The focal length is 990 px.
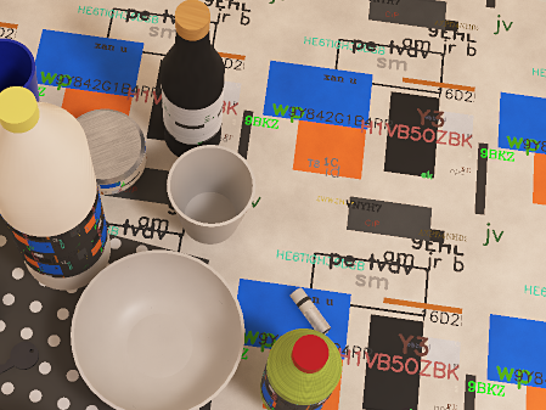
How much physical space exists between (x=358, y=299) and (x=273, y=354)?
16.9 centimetres

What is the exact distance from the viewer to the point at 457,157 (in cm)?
106.7

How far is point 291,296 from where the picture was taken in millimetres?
986

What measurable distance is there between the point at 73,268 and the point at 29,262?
4.1 centimetres

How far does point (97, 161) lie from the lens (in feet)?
3.27

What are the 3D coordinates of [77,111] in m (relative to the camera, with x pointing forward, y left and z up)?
(1.054, 0.209, 0.100)

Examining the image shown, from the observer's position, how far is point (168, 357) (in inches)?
37.69

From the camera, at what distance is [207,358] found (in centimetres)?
95.5

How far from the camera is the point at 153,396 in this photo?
3.068ft

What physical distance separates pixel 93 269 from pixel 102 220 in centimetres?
6.8

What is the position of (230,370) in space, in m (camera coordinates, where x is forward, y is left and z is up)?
(0.917, 0.039, -0.154)

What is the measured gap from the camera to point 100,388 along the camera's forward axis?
90.8cm

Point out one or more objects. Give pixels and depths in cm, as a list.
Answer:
- bottle (192, 82): 90.0 cm
- bowl (157, 333): 96.5 cm

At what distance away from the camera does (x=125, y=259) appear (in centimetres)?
93.7
